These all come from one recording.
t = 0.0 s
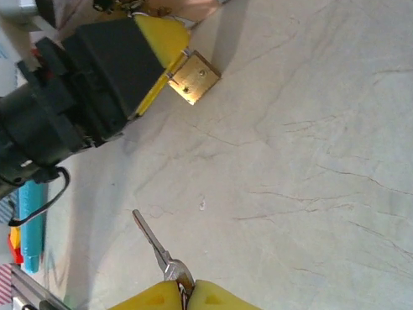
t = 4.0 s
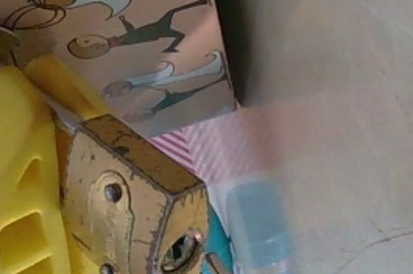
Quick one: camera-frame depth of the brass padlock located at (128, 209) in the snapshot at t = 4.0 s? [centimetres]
10.3
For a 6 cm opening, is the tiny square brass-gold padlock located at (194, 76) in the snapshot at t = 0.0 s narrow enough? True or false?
True.
